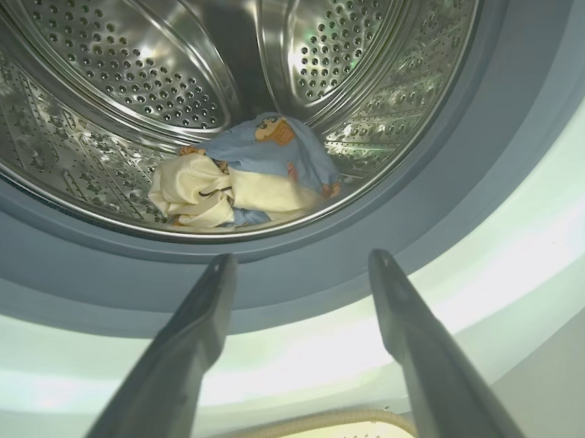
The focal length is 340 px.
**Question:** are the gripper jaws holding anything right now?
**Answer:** No, the jaws are open and empty.

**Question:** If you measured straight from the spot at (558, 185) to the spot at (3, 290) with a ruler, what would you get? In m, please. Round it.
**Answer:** 0.30 m

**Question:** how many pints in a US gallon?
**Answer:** 8 pints

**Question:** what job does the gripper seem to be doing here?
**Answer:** Loading or unloading a washing machine

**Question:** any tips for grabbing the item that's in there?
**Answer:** Pinch a raised fold of the cloth and lift slowly so it doesn't snag on the way out.

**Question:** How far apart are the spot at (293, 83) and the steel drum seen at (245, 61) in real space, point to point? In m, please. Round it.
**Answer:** 0.07 m

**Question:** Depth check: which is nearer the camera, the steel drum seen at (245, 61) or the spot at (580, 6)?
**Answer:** the spot at (580, 6)

